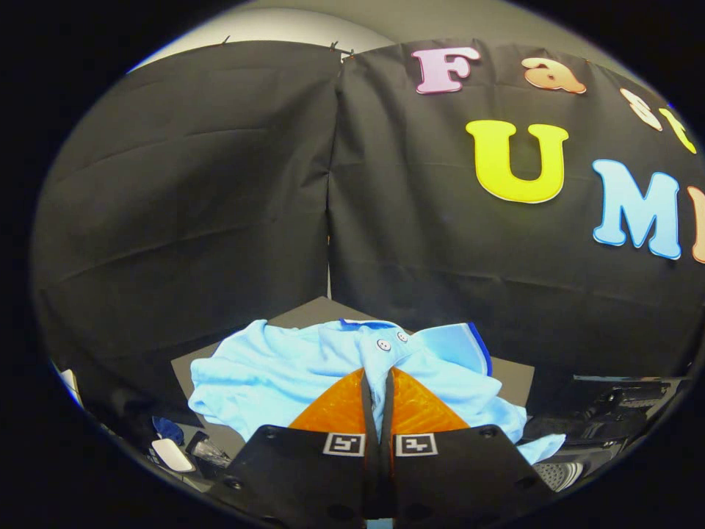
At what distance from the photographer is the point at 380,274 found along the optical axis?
837mm

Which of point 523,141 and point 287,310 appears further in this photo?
point 287,310

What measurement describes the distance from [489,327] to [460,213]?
44.9cm

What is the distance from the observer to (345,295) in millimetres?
905

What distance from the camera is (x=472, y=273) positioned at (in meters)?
0.692

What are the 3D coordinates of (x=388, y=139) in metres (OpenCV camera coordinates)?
(0.107, -0.483, 0.697)

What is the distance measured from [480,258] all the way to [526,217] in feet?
0.693

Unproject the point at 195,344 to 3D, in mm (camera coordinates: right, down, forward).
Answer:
(-510, 279, 604)

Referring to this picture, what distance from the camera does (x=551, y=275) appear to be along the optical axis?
0.529 meters

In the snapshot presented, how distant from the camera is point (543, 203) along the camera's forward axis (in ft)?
1.671

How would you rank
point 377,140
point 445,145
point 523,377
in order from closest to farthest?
point 523,377 → point 445,145 → point 377,140

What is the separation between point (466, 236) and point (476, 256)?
77 millimetres

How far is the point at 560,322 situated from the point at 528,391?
57.2 centimetres

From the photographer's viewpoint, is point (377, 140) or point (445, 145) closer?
point (445, 145)

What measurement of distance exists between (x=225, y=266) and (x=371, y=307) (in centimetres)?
54.0

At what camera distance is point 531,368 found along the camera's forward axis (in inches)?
8.14

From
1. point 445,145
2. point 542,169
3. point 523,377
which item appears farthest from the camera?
point 445,145

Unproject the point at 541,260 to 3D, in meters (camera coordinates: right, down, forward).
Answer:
(0.549, -0.021, 0.545)

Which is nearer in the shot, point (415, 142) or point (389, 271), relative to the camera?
point (415, 142)

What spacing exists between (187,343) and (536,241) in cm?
112.0

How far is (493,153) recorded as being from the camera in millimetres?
564

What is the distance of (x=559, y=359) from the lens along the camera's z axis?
0.521m

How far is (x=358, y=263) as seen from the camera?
33.28 inches
